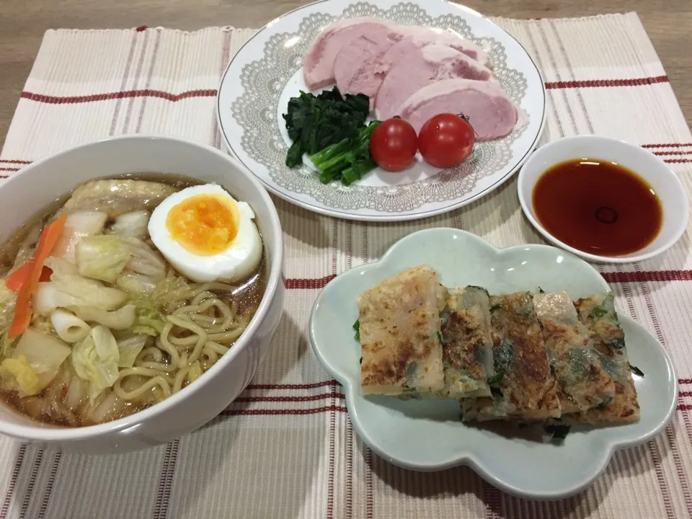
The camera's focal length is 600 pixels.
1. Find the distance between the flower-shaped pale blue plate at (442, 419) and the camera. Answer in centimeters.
30.0 cm
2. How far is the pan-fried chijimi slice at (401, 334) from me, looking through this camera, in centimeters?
29.8 cm
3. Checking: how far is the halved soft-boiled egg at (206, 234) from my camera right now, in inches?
11.6 in
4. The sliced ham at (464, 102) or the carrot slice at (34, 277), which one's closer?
the carrot slice
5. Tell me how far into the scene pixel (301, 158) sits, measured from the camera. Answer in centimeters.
40.3 cm
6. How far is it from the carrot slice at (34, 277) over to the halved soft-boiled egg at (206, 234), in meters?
0.078 m
